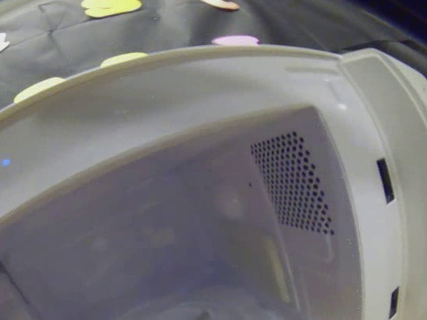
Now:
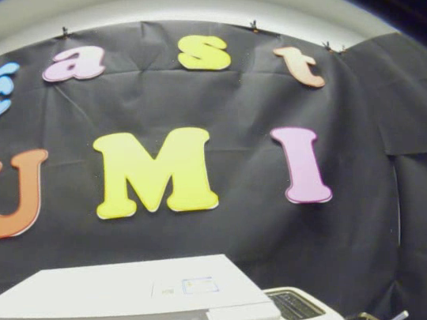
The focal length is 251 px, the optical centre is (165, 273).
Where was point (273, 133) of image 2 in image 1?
[214, 43]
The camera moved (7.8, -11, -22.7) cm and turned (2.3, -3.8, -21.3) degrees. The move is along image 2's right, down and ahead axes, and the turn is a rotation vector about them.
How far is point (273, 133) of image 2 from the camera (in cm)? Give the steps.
Same point in image 1: (214, 43)
Lens distortion: too large to triangulate
Estimated depth ≈ 63.7 cm
